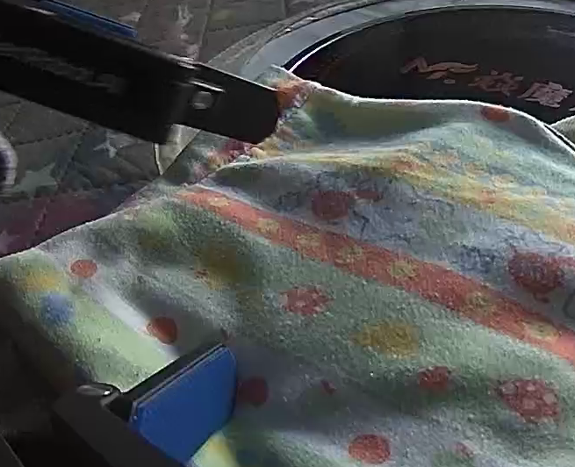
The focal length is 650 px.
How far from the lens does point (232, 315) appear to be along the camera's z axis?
169 mm

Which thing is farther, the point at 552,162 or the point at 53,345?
the point at 552,162

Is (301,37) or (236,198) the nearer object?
(236,198)

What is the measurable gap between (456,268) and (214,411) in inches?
2.79

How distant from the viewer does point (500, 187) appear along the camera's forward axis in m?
0.186

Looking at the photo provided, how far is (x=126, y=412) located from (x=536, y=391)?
84mm

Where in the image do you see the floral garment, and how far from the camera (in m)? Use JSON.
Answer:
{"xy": [448, 282], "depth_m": 0.159}

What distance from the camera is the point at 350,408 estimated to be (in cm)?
13.8

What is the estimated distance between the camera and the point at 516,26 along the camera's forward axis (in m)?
0.359

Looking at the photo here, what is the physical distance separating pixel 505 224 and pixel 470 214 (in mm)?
11

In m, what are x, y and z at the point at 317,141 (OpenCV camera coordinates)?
(0.011, -0.034, 0.239)

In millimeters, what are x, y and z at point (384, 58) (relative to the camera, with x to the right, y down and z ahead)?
(51, -95, 344)

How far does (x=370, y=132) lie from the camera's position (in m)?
0.231

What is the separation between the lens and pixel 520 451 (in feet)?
0.394

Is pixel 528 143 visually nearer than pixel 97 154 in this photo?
Yes

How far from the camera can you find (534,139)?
8.06 inches

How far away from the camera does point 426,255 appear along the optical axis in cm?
16.9

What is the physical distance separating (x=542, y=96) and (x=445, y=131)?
103mm
